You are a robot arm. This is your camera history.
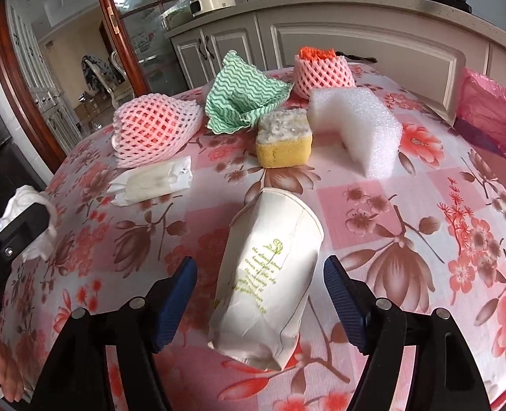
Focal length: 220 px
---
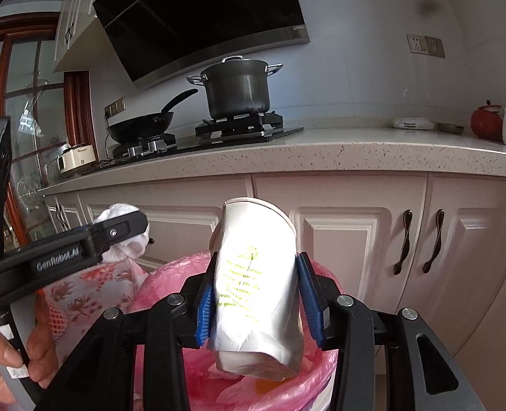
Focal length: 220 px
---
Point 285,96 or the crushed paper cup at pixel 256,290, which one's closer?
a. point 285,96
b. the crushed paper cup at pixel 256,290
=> b.
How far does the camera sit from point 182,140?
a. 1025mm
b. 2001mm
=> a.
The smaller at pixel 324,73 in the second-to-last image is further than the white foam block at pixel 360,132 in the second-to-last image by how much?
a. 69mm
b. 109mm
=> a.
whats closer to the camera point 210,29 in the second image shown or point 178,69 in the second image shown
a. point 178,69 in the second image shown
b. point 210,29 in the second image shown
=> b.
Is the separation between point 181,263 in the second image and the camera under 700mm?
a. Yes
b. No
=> a.
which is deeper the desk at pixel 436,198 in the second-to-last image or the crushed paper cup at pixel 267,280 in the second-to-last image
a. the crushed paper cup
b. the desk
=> b.
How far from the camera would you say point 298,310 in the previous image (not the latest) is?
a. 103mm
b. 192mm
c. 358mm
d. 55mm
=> a.
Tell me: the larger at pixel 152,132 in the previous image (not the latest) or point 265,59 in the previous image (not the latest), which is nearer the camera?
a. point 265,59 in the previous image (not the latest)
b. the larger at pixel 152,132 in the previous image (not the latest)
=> b.
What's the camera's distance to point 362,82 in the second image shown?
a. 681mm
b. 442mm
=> a.
